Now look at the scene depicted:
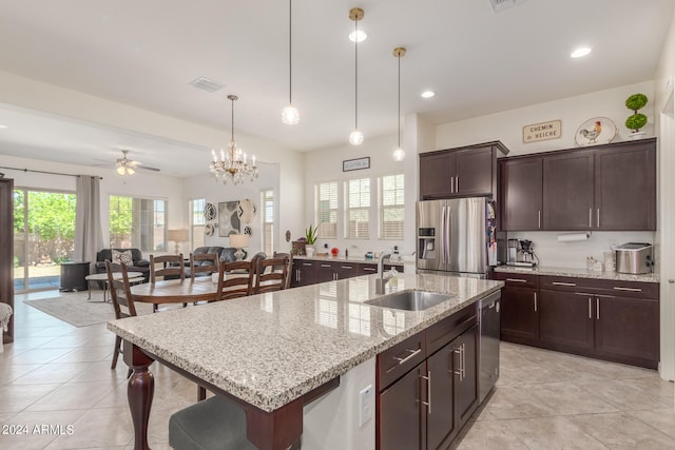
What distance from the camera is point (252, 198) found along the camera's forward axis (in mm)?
7852

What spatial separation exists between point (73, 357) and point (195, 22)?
3.50 meters

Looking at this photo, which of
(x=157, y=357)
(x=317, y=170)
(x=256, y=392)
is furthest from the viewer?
(x=317, y=170)

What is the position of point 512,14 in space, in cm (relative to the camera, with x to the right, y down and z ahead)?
(133, -161, 259)

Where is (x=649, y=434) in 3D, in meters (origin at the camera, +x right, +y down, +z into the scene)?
(2.04, 1.37, 2.22)

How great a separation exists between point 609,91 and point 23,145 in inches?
359

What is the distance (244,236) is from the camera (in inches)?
254

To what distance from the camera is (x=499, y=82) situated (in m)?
3.75

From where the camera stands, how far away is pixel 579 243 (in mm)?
4066

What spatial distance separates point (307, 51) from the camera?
10.1 ft

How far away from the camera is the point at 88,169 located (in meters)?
8.01

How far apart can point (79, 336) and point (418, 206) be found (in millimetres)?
4606

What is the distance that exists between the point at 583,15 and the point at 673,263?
214 cm

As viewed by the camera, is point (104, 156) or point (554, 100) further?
point (104, 156)

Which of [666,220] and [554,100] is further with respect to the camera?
[554,100]

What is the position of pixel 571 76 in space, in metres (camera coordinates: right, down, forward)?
(2.47, -1.57, 3.59)

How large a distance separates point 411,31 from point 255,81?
1.73 metres

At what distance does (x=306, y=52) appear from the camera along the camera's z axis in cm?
309

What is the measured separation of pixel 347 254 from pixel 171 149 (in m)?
3.87

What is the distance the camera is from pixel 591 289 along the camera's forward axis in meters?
3.48

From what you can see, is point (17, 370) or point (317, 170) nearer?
point (17, 370)

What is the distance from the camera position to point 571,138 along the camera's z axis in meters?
4.15

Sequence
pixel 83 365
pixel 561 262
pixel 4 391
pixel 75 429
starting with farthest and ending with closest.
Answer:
pixel 561 262, pixel 83 365, pixel 4 391, pixel 75 429
